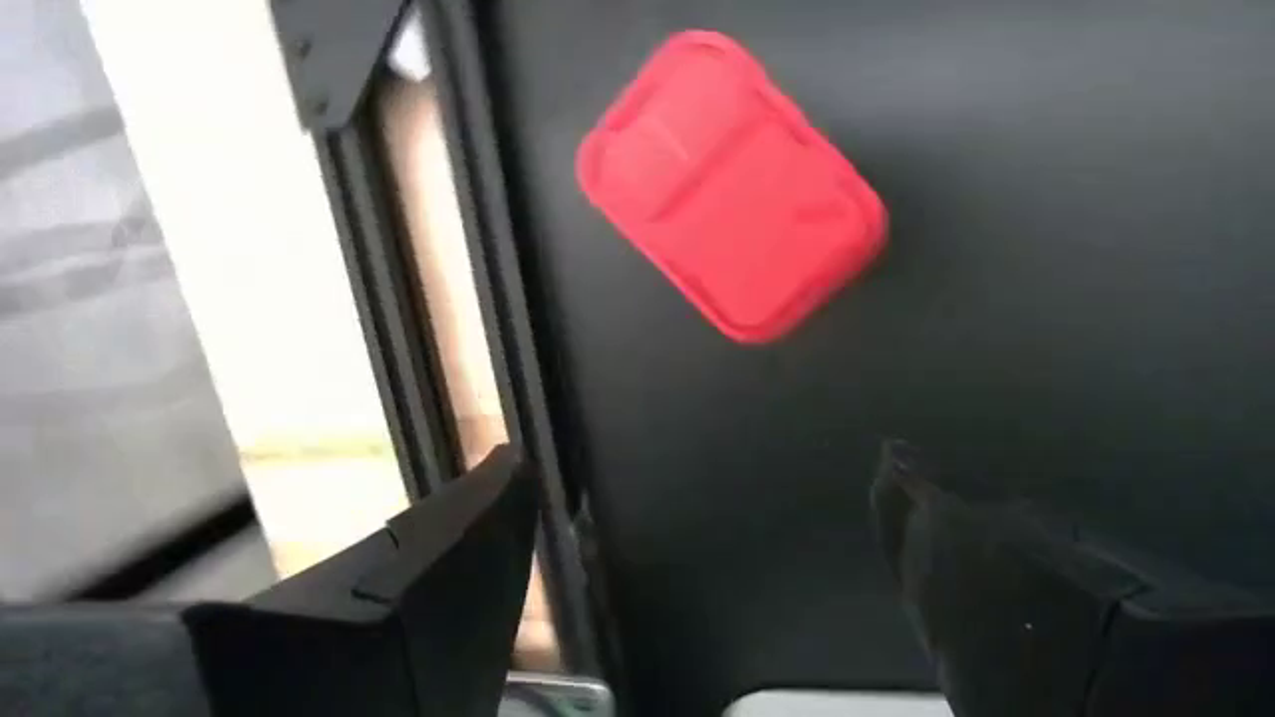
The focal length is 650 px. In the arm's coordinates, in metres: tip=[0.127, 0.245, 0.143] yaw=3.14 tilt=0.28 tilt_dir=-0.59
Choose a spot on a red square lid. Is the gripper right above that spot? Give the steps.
Red square lid: pixel (732, 184)
Going straight down, the gripper lands at: (758, 343)
Offset right in the picture ≈ 0.000 m
Offset up in the picture ≈ 0.052 m
Picture right, in the arm's axes = (cos(yaw), sin(yaw)) = (cos(3.14), sin(3.14)) = (-1.000, 0.002)
Picture up, in the arm's axes = (-sin(yaw), cos(yaw)) = (-0.002, -1.000)
Move = offset right × picture right + offset up × picture up = 0.000 × (-1.000, 0.002) + 0.052 × (-0.002, -1.000) = (0.000, -0.052) m
Goal = tip + move = (0.127, 0.245) + (0.000, -0.052) = (0.127, 0.193) m
Length of the move = √(0.000² + (-0.052)²) = 0.052 m
Lined up (within 0.02 m)? 0.052 ≥ 0.02, so no
